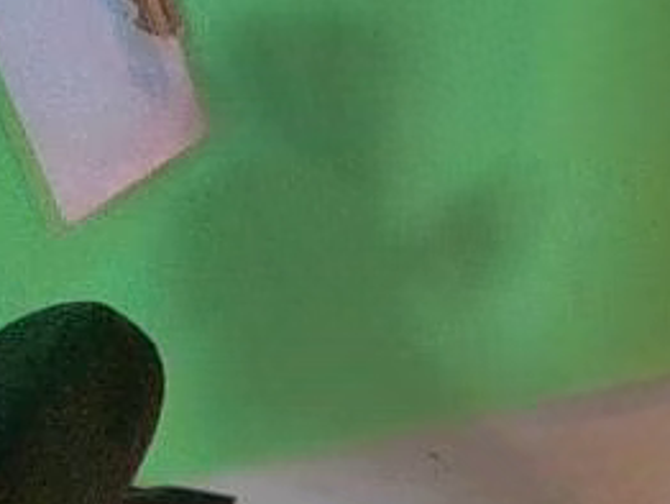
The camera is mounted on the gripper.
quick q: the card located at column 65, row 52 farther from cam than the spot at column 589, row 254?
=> nope
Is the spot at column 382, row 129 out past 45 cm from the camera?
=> nope
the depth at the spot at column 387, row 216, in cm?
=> 32.3 cm
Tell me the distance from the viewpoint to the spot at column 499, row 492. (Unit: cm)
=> 41.6 cm
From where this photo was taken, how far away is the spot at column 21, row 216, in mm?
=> 309 mm
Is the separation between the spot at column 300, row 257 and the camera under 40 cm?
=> yep
